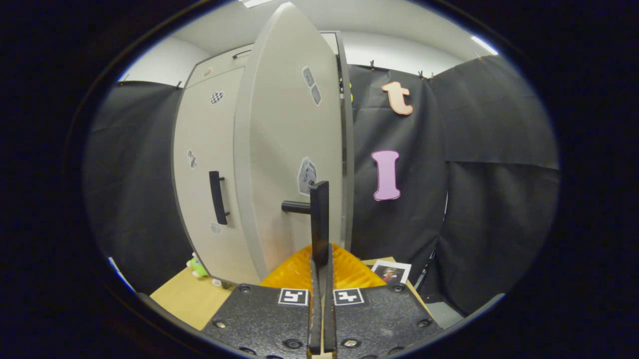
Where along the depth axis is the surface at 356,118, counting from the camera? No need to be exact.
842 mm
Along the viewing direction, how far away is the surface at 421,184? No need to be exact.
863 mm
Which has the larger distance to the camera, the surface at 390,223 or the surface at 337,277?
the surface at 390,223
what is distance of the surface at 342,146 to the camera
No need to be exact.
313 mm
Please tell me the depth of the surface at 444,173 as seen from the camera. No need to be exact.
828 mm
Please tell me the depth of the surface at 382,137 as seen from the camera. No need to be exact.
848 mm
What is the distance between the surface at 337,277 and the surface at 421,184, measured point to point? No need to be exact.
1002 mm
